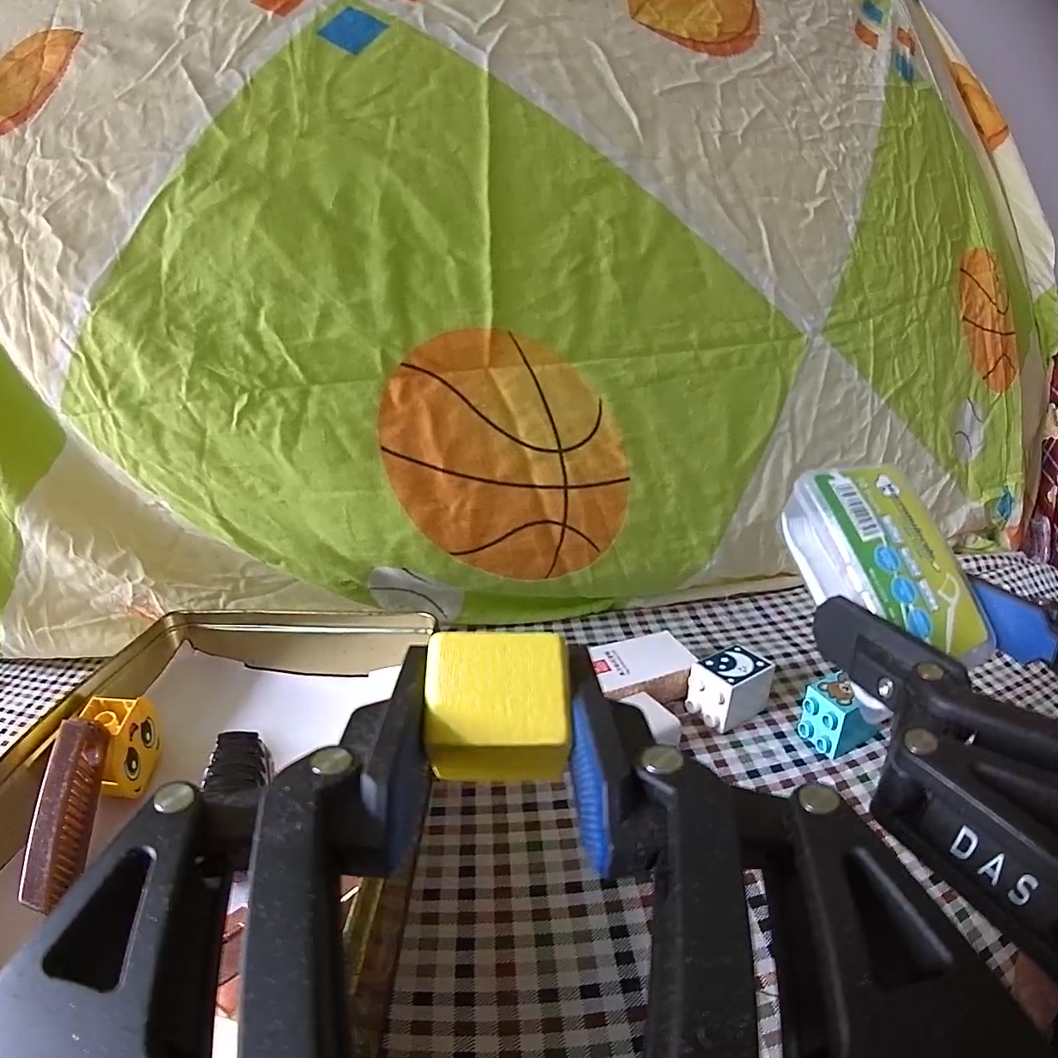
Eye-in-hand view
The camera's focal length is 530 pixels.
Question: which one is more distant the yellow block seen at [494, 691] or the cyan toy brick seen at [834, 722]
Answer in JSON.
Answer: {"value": "cyan toy brick"}

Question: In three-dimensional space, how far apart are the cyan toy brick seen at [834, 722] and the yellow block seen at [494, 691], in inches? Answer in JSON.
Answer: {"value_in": 8.1}

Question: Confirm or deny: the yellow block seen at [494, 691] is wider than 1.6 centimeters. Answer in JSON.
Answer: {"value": true}

